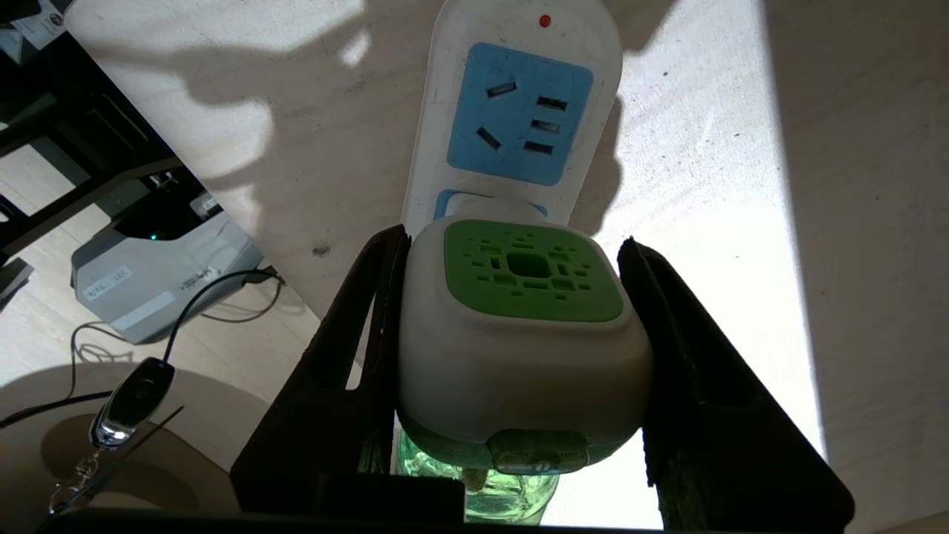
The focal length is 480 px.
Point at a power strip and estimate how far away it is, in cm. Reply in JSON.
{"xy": [525, 56], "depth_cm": 12.8}
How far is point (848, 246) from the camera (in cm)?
20.6
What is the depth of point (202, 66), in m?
0.154
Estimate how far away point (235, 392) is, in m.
1.364
